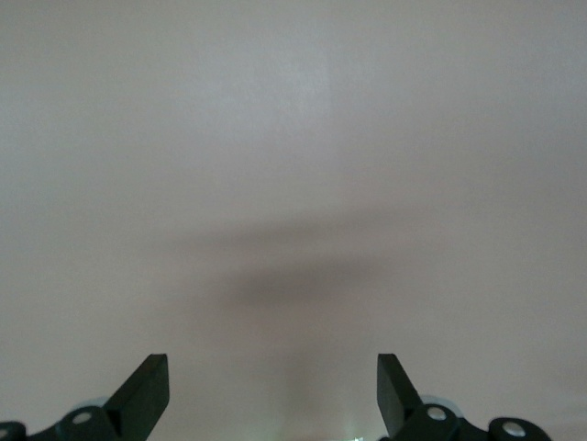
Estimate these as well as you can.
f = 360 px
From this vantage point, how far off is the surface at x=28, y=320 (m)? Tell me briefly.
Seen from the camera, the surface at x=28, y=320 lies at a depth of 0.593 meters.
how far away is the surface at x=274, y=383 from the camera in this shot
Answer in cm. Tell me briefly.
Seen from the camera, the surface at x=274, y=383 lies at a depth of 62.8 centimeters.
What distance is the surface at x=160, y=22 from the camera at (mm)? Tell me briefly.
The camera is separated from the surface at x=160, y=22 by 499 millimeters.
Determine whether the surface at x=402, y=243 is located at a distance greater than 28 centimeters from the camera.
Yes.
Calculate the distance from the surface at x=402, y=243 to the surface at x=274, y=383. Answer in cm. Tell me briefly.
Between the surface at x=402, y=243 and the surface at x=274, y=383, the distance is 33.1 centimeters.
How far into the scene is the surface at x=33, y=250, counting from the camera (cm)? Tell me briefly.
The z-distance from the camera to the surface at x=33, y=250 is 56.7 centimeters.
